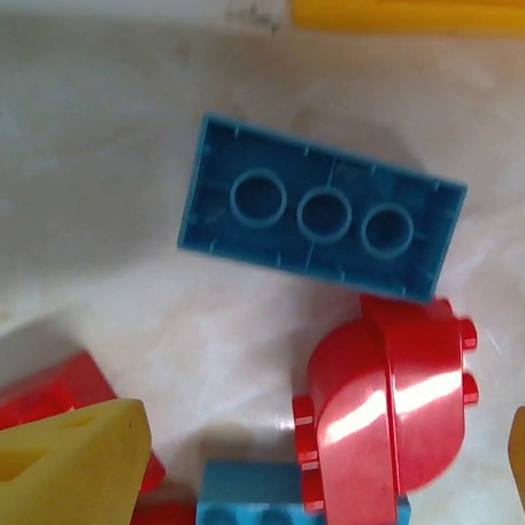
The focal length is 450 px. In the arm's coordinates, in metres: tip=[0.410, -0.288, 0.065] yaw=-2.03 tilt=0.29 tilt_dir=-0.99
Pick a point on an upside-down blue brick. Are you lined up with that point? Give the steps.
Upside-down blue brick: pixel (324, 223)
Going straight down, the gripper lands at: (314, 368)
Error right in the picture ≈ 0.002 m
Error up in the picture ≈ 0.039 m
Picture right, in the arm's axes = (cos(yaw), sin(yaw)) = (cos(-2.03), sin(-2.03)) = (-0.443, -0.896)
Picture up, in the arm's axes = (-sin(yaw), cos(yaw)) = (0.896, -0.443)
Move = error right × picture right + error up × picture up = 0.002 × (-0.443, -0.896) + 0.039 × (0.896, -0.443) = (0.034, -0.019) m
Target = tip + move = (0.410, -0.288) + (0.034, -0.019) = (0.444, -0.307) m
Length of the move = √(0.034² + (-0.019)²) = 0.039 m
Lined up (within 0.02 m)? 0.039 ≥ 0.02, so no
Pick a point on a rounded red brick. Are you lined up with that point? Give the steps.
Rounded red brick: pixel (386, 412)
Going straight down, the gripper lands at: (314, 368)
Error right in the picture ≈ 0.016 m
Error up in the picture ≈ -0.007 m
Picture right, in the arm's axes = (cos(yaw), sin(yaw)) = (cos(-2.03), sin(-2.03)) = (-0.443, -0.896)
Picture up, in the arm's axes = (-sin(yaw), cos(yaw)) = (0.896, -0.443)
Move = error right × picture right + error up × picture up = 0.016 × (-0.443, -0.896) + (-0.007) × (0.896, -0.443) = (-0.013, -0.011) m
Target = tip + move = (0.410, -0.288) + (-0.013, -0.011) = (0.397, -0.299) m
Length of the move = √((-0.013)² + (-0.011)²) = 0.017 m
Lined up (within 0.02 m)? 0.017 < 0.02, so yes
